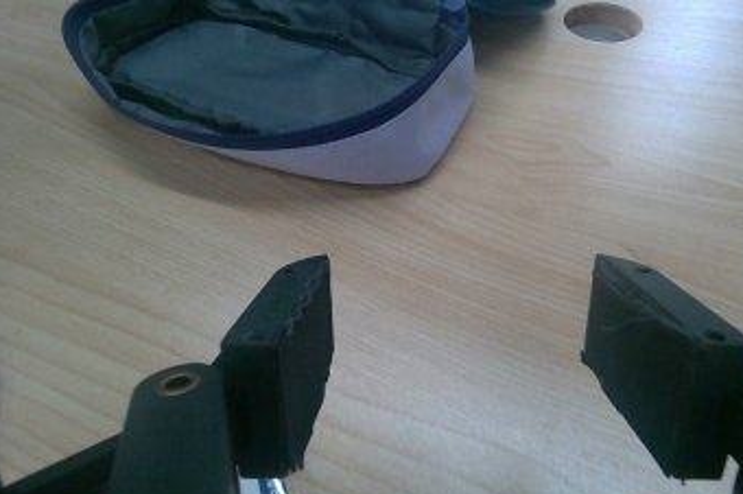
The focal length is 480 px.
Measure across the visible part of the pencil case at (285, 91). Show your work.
Physical span ≈ 18.3 cm
Edge pixels: (97, 91), (473, 91)
Apparent span = 473 - 97 = 376 px
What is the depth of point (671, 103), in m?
0.256
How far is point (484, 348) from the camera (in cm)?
17.7
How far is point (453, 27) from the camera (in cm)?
25.4
